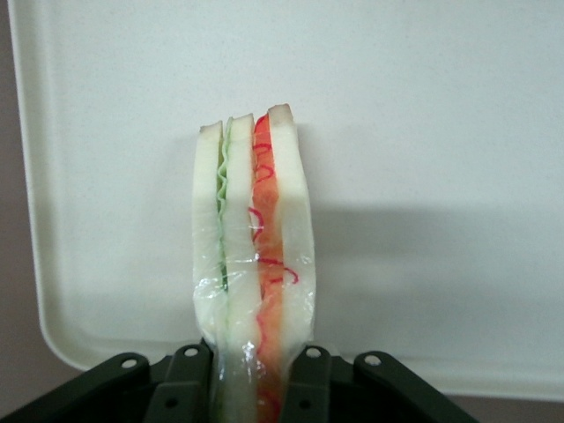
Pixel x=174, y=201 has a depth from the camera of 205 millimeters.
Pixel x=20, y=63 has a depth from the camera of 191 millimeters.
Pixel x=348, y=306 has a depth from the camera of 216 millimeters.
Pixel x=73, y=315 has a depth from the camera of 220 millimeters.
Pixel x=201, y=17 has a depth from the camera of 184 millimeters.
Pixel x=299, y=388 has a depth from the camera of 92 millimeters.
